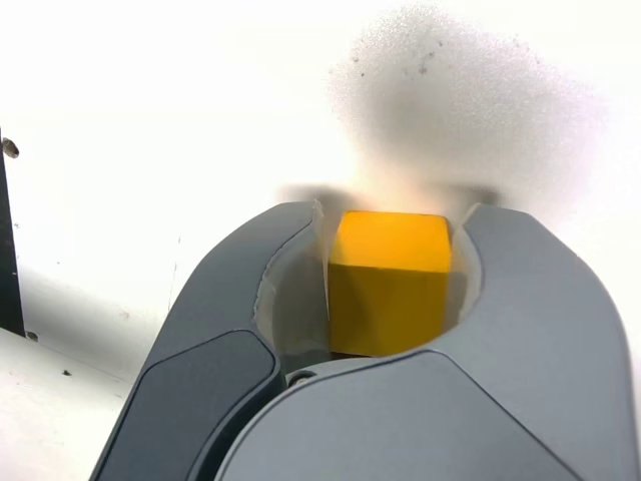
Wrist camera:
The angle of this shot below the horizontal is 57°.
